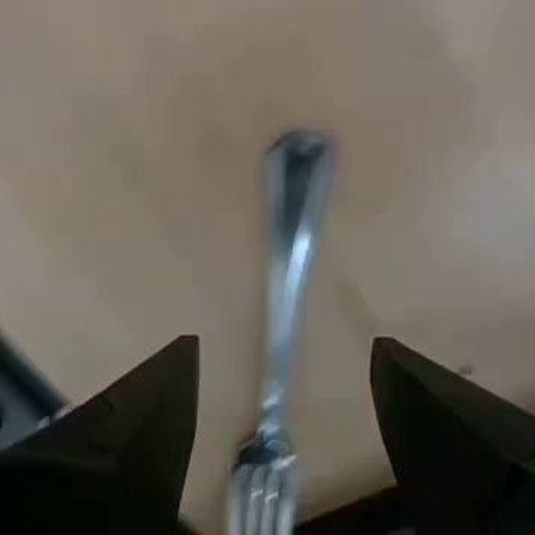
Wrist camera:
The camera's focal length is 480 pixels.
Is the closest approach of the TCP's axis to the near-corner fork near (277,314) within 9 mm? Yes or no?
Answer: No.
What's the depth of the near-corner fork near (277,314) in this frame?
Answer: Around 175 mm.
